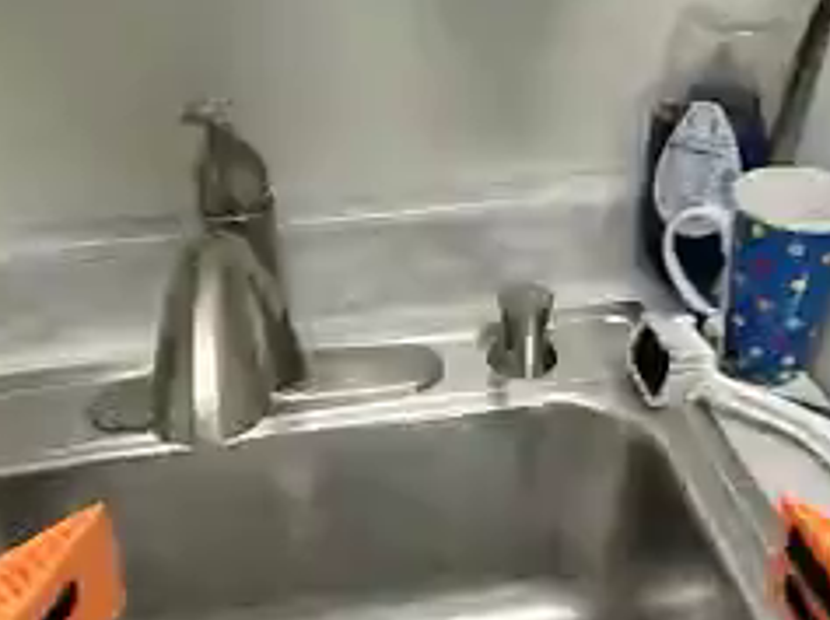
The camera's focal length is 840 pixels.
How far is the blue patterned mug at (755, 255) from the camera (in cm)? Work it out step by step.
Physical size ≈ 12.3 cm
Opposite edges: (722, 331), (795, 168)
Apparent size = √((795 - 722)² + (331 - 168)²) = 179 px
Distance from the camera = focal length · physical size / apparent size = 840 · 12.3 / 179 = 57.7 cm
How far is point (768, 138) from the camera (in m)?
0.608
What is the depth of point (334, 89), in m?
0.609
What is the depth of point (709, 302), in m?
0.629
